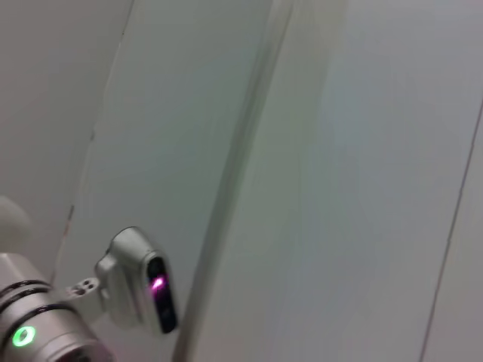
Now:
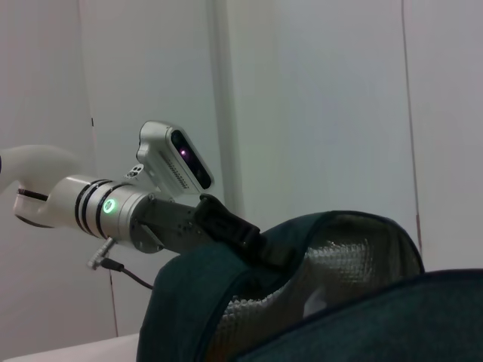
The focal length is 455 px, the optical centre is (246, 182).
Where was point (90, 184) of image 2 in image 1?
[22, 283]
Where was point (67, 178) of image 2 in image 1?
[3, 255]
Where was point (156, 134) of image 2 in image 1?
[132, 253]
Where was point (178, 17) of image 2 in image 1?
[215, 76]
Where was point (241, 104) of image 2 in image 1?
[246, 187]
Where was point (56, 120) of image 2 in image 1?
[51, 130]
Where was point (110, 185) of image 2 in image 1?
[44, 300]
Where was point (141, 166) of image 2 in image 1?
[95, 282]
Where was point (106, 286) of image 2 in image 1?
hidden
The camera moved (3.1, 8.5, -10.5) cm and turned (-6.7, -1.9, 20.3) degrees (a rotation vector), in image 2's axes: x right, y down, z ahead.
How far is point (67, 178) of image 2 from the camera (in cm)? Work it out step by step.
In image 1: (3, 255)
Lens distortion: small
Without the rotation = (3, 255) rotated by (6.7, 1.9, -20.3) degrees = (56, 275)
Disparity in y = 275 - 178 = 97 px
Pixels from centre = 275 - 182 = 93 px
Depth = (focal length × move down - pixels from centre × move ahead) / disparity = (455 × 8.5 - 93 × (-10.5)) / 97 = (3867.5 - (-976.5)) / 97 = 4844 / 97 = 49.9 cm
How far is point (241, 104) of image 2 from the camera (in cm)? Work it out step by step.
In image 1: (246, 187)
Lens distortion: small
Without the rotation = (246, 187) rotated by (6.7, 1.9, -20.3) degrees = (253, 132)
Disparity in y = 132 - 104 = 28 px
Pixels from centre = 132 - 182 = -50 px
Depth = (focal length × move down - pixels from centre × move ahead) / disparity = (455 × 8.5 - (-50) × (-10.5)) / 28 = (3867.5 - 525) / 28 = 3342.5 / 28 = 119.4 cm
